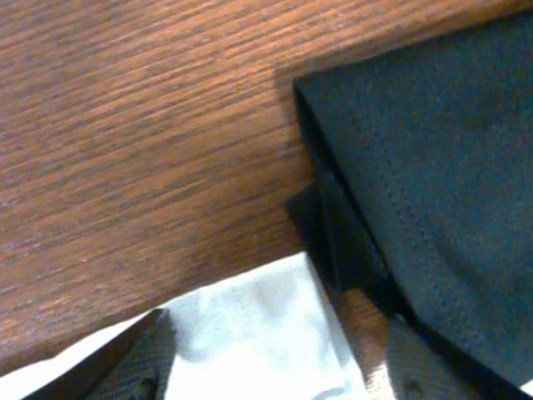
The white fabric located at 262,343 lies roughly 0.009 m from the fingertips.
